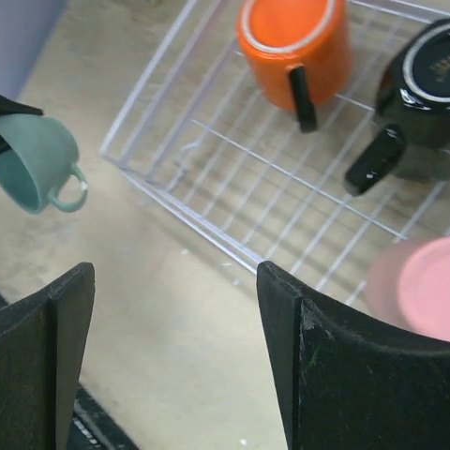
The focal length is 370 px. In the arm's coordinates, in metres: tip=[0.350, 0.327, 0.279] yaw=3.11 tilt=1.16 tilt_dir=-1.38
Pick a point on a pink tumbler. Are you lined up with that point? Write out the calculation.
Pink tumbler: at (418, 291)
Spot straight below the gripper: (295, 291)
Offset right in the picture ≈ 0.092 m
Offset up in the picture ≈ -0.008 m
Picture right, in the arm's axes = (cos(yaw), sin(yaw)) = (cos(3.11), sin(3.11)) = (-1.000, 0.032)
Picture up, in the arm's axes = (-sin(yaw), cos(yaw)) = (-0.032, -1.000)
Move = offset right × picture right + offset up × picture up = 0.092 × (-1.000, 0.032) + (-0.008) × (-0.032, -1.000) = (-0.092, 0.011) m
New position = tip + move = (0.350, 0.327) + (-0.092, 0.011) = (0.258, 0.338) m
Distance to move = √((-0.092)² + 0.011²) = 0.093 m
Lined up (within 0.02 m)? 0.093 ≥ 0.02, so no
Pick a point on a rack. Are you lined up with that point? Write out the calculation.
Rack: at (197, 138)
Spot straight below the gripper: (295, 291)
Offset right in the picture ≈ -0.101 m
Offset up in the picture ≈ 0.187 m
Picture right, in the arm's axes = (cos(yaw), sin(yaw)) = (cos(3.11), sin(3.11)) = (-1.000, 0.032)
Picture up, in the arm's axes = (-sin(yaw), cos(yaw)) = (-0.032, -1.000)
Move = offset right × picture right + offset up × picture up = -0.101 × (-1.000, 0.032) + 0.187 × (-0.032, -1.000) = (0.095, -0.190) m
New position = tip + move = (0.350, 0.327) + (0.095, -0.190) = (0.445, 0.137) m
Distance to move = √(0.095² + (-0.190)²) = 0.212 m
Lined up (within 0.02 m)? 0.212 ≥ 0.02, so no
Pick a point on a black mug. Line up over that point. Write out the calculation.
Black mug: at (422, 142)
Spot straight below the gripper: (295, 291)
Offset right in the picture ≈ 0.110 m
Offset up in the picture ≈ 0.088 m
Picture right, in the arm's axes = (cos(yaw), sin(yaw)) = (cos(3.11), sin(3.11)) = (-1.000, 0.032)
Picture up, in the arm's axes = (-sin(yaw), cos(yaw)) = (-0.032, -1.000)
Move = offset right × picture right + offset up × picture up = 0.110 × (-1.000, 0.032) + 0.088 × (-0.032, -1.000) = (-0.113, -0.084) m
New position = tip + move = (0.350, 0.327) + (-0.113, -0.084) = (0.237, 0.243) m
Distance to move = √((-0.113)² + (-0.084)²) = 0.141 m
Lined up already (within 0.02 m)? 0.141 ≥ 0.02, so no
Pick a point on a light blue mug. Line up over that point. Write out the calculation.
Light blue mug: at (35, 169)
Spot straight below the gripper: (295, 291)
Offset right in the picture ≈ -0.157 m
Offset up in the picture ≈ 0.093 m
Picture right, in the arm's axes = (cos(yaw), sin(yaw)) = (cos(3.11), sin(3.11)) = (-1.000, 0.032)
Picture up, in the arm's axes = (-sin(yaw), cos(yaw)) = (-0.032, -1.000)
Move = offset right × picture right + offset up × picture up = -0.157 × (-1.000, 0.032) + 0.093 × (-0.032, -1.000) = (0.154, -0.098) m
New position = tip + move = (0.350, 0.327) + (0.154, -0.098) = (0.504, 0.229) m
Distance to move = √(0.154² + (-0.098)²) = 0.183 m
Lined up already (within 0.02 m)? 0.183 ≥ 0.02, so no
